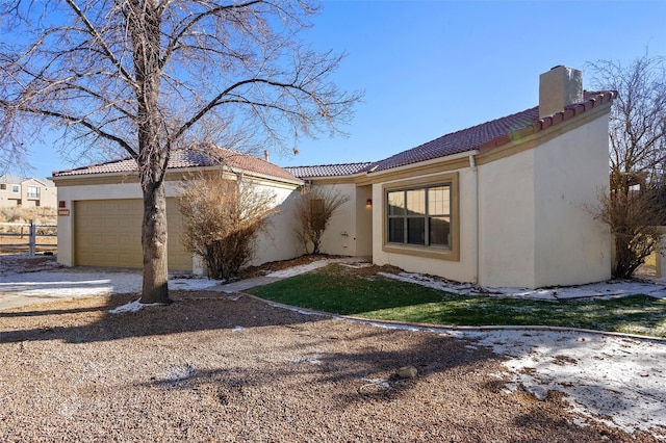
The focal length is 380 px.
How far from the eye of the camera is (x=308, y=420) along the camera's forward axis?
310 cm

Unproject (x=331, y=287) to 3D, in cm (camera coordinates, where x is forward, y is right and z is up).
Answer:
(904, -4, -156)

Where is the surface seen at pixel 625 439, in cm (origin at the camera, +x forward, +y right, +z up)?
(282, 216, -161)

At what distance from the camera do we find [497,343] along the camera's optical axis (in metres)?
5.03

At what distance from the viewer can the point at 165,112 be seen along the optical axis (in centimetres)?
656

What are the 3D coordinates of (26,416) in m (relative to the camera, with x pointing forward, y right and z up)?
(3.19, -2.56, -1.63)

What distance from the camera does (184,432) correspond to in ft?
9.64

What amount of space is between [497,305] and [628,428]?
423 centimetres

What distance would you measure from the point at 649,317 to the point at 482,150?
14.6 feet

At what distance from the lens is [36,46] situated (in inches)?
226

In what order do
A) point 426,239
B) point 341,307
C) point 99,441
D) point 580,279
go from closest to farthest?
point 99,441 → point 341,307 → point 580,279 → point 426,239

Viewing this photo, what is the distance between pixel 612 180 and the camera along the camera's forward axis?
36.7 feet

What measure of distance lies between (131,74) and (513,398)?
700 centimetres

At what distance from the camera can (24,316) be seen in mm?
6629

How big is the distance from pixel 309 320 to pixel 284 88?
167 inches

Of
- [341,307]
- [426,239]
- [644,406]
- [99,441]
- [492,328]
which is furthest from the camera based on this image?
[426,239]

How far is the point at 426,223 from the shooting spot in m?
10.6

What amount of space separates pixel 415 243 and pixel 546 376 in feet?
23.5

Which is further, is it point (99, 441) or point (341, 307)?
point (341, 307)

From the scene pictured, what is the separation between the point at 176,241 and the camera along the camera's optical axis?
40.0ft

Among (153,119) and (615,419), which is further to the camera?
(153,119)

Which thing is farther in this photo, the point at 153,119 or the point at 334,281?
the point at 334,281

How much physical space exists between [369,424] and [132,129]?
6.21 meters
